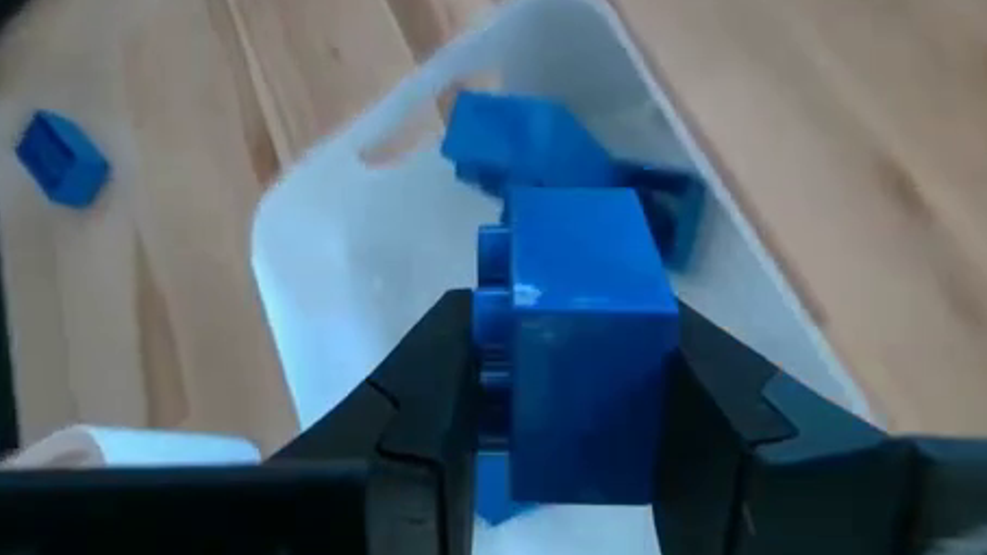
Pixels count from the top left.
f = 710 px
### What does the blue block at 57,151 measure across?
3.8 centimeters.

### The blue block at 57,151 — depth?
41.2 centimeters.

